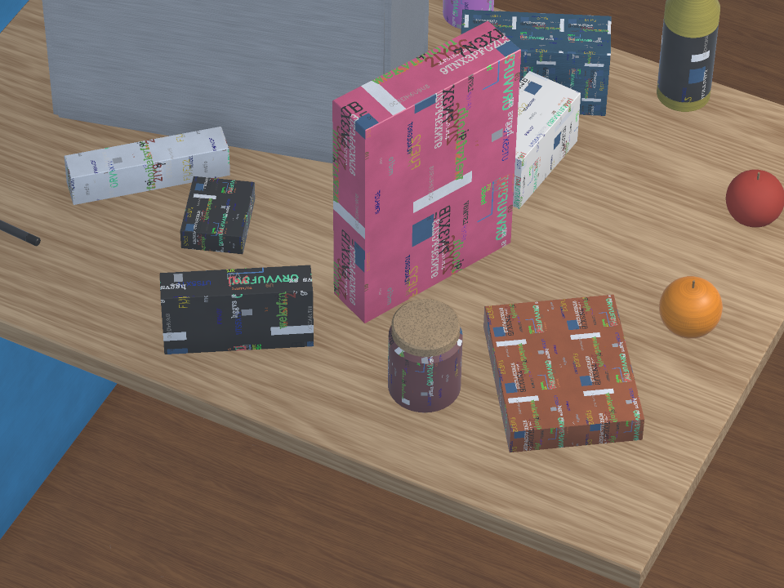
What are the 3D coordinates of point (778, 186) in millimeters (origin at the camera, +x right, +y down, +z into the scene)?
(430, -119, 3396)

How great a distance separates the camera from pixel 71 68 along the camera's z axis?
3.473 metres

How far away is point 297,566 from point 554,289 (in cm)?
98.9

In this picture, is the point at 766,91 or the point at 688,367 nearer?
the point at 688,367

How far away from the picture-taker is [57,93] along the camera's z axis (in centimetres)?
350.8

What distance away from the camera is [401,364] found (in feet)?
10.452

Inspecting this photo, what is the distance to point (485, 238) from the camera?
336.8 cm

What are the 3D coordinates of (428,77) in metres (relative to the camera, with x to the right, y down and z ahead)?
(0.038, -0.223, 3.160)

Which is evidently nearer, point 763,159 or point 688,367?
point 688,367

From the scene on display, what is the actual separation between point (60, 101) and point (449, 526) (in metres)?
1.037

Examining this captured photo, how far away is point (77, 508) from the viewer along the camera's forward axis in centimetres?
428.3

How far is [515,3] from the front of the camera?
500.9 centimetres

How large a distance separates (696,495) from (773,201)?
1001mm

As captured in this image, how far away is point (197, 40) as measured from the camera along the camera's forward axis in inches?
133.70

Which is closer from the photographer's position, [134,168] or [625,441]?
[625,441]

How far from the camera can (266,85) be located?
342.2 cm

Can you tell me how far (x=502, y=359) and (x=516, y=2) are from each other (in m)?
1.856
